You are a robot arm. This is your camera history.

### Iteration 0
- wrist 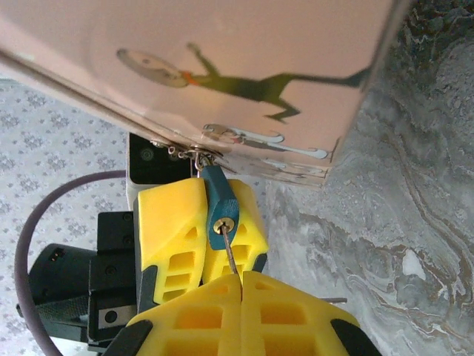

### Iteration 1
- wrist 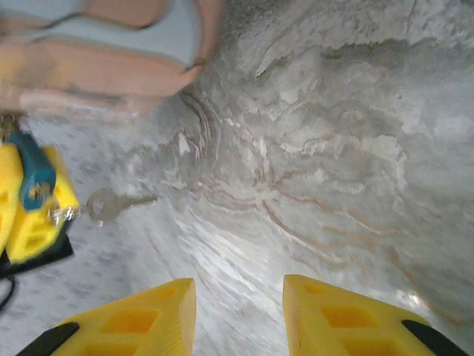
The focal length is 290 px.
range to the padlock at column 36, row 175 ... 11.2 cm.
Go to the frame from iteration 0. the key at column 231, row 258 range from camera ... 10.2 cm.
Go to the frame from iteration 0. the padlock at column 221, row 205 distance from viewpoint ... 9.8 cm.
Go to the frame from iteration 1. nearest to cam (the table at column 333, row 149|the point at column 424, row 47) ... The point at column 424, row 47.
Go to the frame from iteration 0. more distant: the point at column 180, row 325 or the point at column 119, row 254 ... The point at column 119, row 254.
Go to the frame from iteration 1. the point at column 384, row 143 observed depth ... 8.5 cm.
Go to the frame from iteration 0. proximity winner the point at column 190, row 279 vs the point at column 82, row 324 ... The point at column 190, row 279.
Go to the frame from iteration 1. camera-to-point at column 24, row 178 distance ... 11.2 cm.
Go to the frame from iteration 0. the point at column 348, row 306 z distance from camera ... 27.9 cm.
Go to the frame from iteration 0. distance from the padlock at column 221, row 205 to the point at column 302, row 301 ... 4.1 cm.
